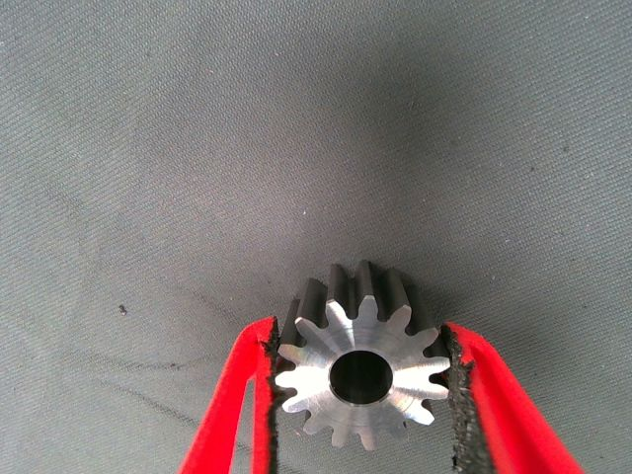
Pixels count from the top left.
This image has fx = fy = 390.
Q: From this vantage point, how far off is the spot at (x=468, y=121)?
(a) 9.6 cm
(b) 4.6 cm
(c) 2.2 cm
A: (a)
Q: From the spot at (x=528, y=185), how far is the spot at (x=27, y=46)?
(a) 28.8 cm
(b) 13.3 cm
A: (b)
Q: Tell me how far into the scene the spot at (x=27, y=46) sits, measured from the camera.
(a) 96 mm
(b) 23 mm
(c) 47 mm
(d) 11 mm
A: (a)
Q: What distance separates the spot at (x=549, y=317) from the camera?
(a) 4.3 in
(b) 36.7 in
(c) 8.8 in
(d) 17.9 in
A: (a)
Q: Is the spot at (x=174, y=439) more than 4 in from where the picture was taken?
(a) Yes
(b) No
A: (a)
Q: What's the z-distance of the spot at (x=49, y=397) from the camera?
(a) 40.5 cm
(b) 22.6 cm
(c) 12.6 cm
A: (c)
